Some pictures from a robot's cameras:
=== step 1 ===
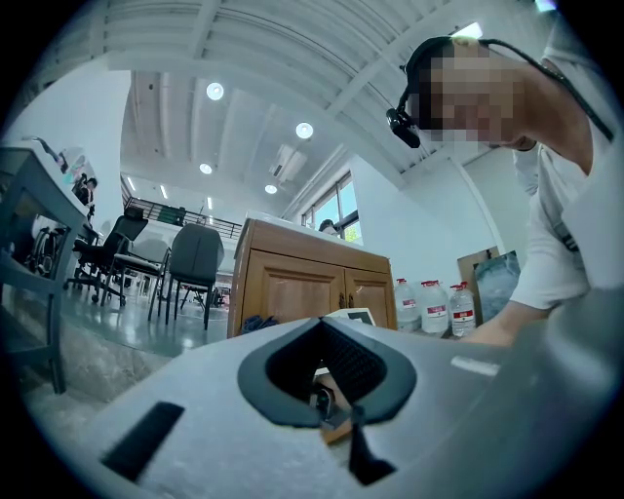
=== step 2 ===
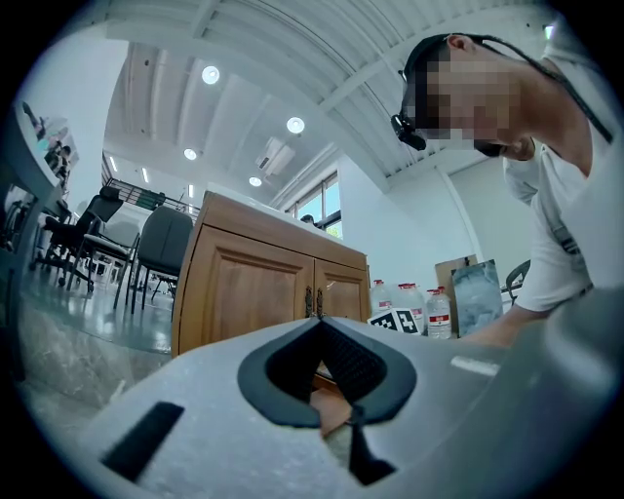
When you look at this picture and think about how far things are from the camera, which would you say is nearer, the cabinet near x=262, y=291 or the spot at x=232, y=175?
cabinet near x=262, y=291
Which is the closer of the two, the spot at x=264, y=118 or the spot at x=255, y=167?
spot at x=264, y=118
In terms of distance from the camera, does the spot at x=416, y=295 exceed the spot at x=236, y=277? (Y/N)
Y
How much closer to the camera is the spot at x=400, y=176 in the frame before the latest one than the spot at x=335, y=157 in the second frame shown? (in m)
2.00
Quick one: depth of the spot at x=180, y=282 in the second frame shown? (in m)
0.18
